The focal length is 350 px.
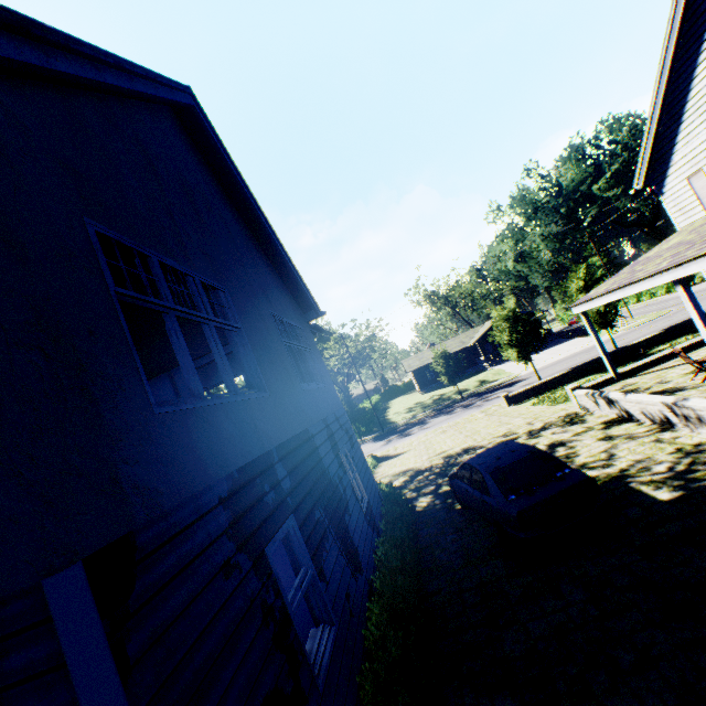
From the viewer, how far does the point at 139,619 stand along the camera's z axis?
7.43ft

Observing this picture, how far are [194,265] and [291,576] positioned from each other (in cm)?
833

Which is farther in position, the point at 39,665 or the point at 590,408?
the point at 590,408

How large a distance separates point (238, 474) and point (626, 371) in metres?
15.8

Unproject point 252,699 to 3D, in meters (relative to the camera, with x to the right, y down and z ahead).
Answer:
(-0.82, 2.81, 2.86)

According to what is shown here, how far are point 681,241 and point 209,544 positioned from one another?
15679mm

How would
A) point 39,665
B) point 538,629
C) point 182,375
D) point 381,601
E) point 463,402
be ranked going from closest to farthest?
1. point 39,665
2. point 538,629
3. point 381,601
4. point 182,375
5. point 463,402

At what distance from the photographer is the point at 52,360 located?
2.47 m

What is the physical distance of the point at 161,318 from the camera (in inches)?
443

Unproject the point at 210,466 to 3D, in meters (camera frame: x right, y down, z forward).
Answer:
(-1.48, 1.17, 3.65)

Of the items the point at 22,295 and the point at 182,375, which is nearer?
the point at 22,295

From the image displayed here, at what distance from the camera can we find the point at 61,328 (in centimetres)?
265

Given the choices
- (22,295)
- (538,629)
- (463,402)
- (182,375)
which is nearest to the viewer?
(22,295)

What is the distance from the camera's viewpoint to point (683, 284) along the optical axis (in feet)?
30.9

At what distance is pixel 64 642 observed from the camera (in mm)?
1916

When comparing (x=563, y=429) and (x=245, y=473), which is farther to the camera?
(x=563, y=429)

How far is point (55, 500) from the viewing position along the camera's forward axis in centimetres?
210

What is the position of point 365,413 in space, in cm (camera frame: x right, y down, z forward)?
(158, 749, 4400)

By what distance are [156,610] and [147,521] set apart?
583mm

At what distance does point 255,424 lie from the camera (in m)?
5.07

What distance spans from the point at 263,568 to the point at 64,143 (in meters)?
4.90

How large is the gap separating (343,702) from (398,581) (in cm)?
278

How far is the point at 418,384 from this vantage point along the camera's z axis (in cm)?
5650
